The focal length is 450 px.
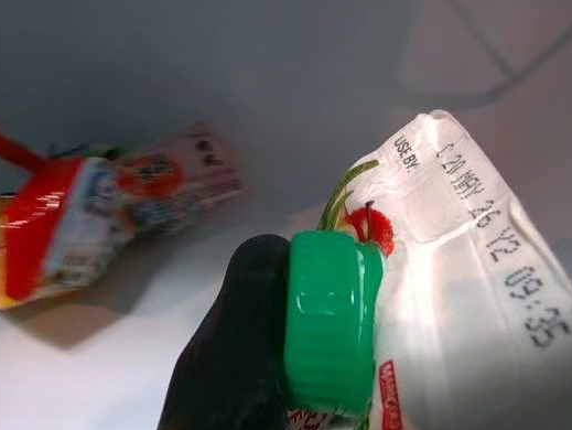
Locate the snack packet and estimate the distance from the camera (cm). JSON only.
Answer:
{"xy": [74, 222], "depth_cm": 15.6}

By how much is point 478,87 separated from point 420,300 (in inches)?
7.04

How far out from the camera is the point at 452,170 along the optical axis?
0.253 feet

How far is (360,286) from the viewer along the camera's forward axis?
0.221ft

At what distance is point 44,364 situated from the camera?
158mm

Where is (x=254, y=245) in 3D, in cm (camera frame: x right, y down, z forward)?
(-0.5, 0.5, 7.4)

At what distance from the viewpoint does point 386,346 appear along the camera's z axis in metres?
0.064

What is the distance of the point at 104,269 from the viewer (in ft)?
0.581

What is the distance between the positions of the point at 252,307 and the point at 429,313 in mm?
26

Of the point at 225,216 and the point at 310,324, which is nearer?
the point at 310,324

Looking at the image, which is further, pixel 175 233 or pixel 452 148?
pixel 175 233

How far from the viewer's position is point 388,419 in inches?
2.48

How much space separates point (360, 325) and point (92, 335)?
136 mm

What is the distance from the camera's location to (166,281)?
7.39 inches

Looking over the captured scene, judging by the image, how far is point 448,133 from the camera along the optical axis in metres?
0.083

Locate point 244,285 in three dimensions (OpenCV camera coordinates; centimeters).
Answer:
(-0.6, 1.0, 6.6)

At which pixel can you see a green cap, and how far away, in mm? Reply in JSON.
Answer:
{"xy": [332, 325], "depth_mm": 64}

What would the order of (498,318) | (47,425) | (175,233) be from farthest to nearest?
(175,233) > (47,425) > (498,318)
